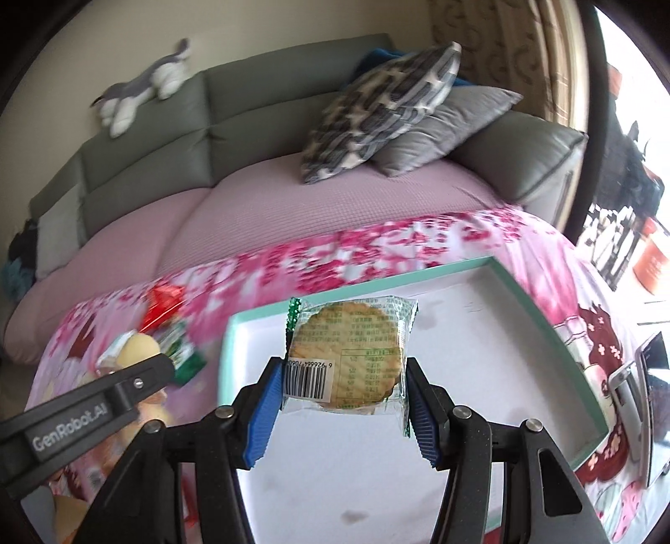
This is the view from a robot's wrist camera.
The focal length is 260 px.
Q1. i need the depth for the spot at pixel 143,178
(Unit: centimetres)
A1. 72.2 centimetres

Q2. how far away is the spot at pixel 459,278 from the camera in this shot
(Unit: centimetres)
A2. 26.2 centimetres

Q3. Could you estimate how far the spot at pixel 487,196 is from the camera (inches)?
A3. 16.9 inches

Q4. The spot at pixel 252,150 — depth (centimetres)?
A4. 75.5 centimetres

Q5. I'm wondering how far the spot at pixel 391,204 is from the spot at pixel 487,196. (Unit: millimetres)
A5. 215 millimetres

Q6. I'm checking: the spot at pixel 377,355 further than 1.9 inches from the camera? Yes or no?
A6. Yes

